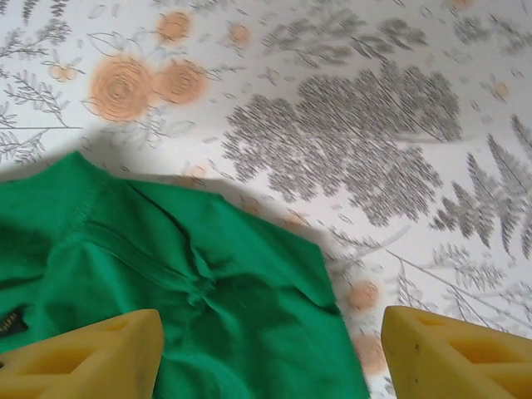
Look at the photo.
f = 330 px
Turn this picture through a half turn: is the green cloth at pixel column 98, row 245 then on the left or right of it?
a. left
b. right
b
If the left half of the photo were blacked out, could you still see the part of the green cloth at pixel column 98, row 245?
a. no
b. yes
a
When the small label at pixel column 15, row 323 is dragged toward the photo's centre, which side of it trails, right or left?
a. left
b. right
a
